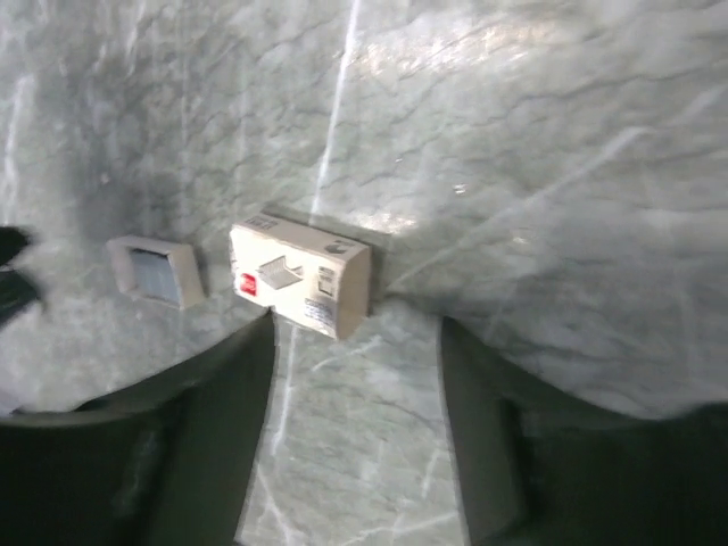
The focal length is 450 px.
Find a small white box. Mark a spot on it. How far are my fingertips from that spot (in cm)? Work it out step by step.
Where the fingertips would meet: pixel (356, 326), depth ≈ 14.9 cm
Small white box: pixel (304, 272), depth ≈ 15.6 cm
Forward = object depth - fingertip depth = 15.6 - 14.9 = 0.7 cm
Right of the fingertips ≈ -1.8 cm
Down from the fingertips ≈ -1.8 cm
Distance = √(forward² + right² + down²) = √(0.7² + (-1.8)² + (-1.8)²) = 2.6 cm
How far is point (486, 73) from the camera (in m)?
0.12
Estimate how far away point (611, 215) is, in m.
0.11
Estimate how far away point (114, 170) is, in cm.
23.1
